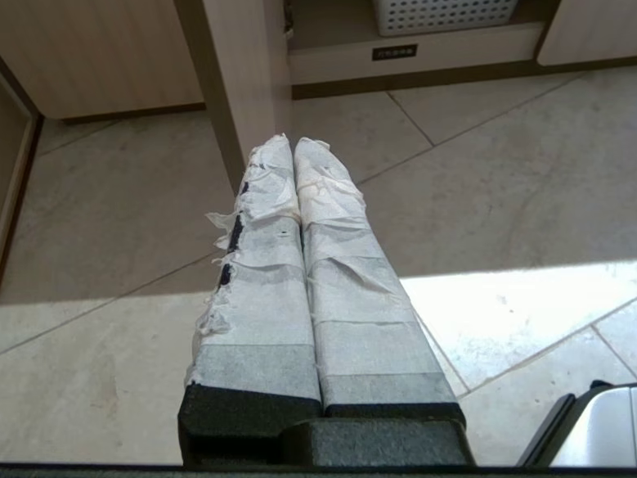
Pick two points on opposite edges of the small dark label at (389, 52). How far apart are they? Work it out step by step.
True size ≈ 7.1 cm
Edge pixels: (372, 54), (416, 50)
Size in the image = √((416 - 372)² + (54 - 50)²) = 44 px
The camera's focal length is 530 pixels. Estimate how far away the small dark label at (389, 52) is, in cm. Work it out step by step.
Distance = focal length × true size / size in the image = 530 × 7.1 / 44 = 85.5 cm
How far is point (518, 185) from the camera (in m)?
0.81
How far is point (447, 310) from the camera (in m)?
0.72
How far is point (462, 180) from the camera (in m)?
0.83
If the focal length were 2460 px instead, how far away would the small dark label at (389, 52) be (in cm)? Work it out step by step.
Distance = focal length × true size / size in the image = 2460 × 7.1 / 44 = 397.0 cm
